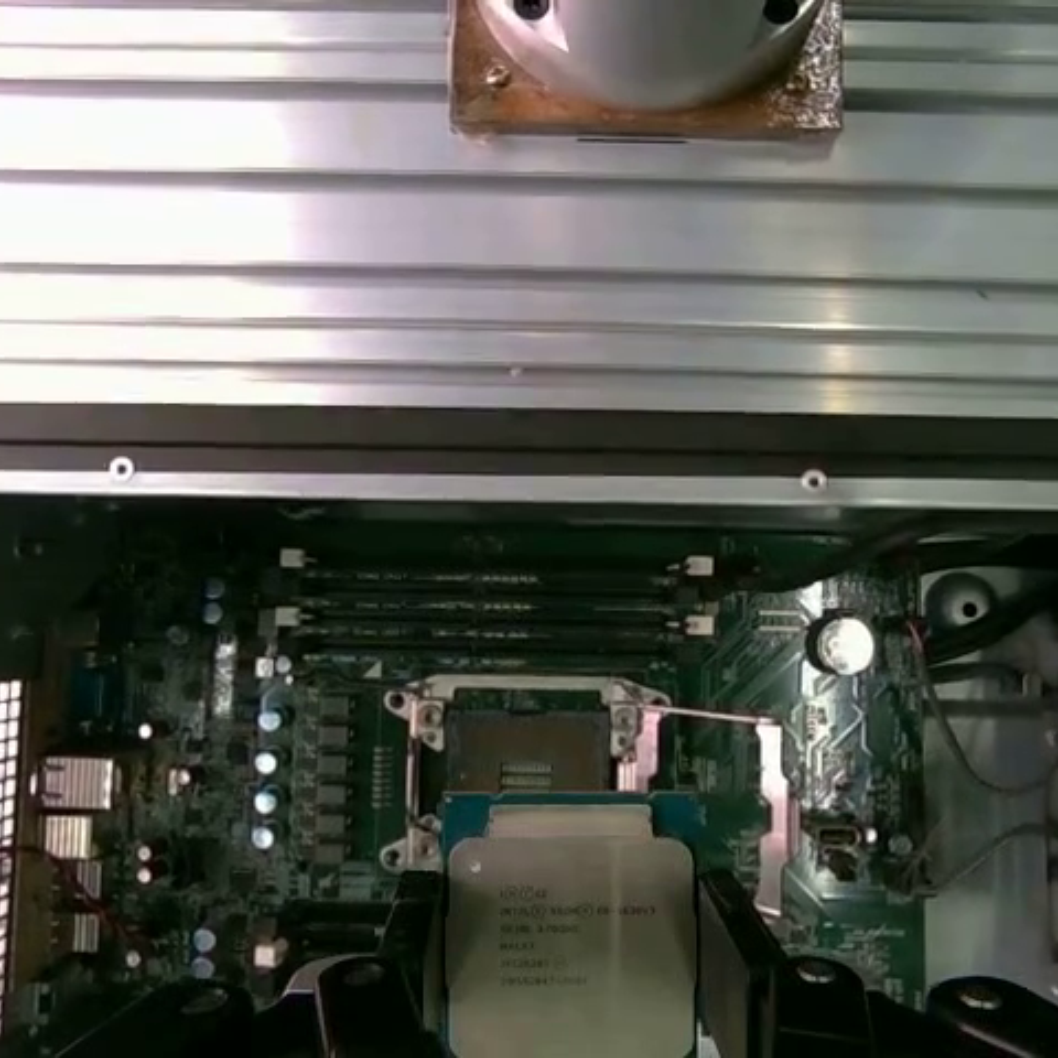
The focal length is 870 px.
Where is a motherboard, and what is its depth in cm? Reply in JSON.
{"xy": [300, 677], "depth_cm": 31.6}
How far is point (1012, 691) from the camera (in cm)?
33.1
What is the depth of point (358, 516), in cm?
32.2
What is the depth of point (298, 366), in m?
0.35
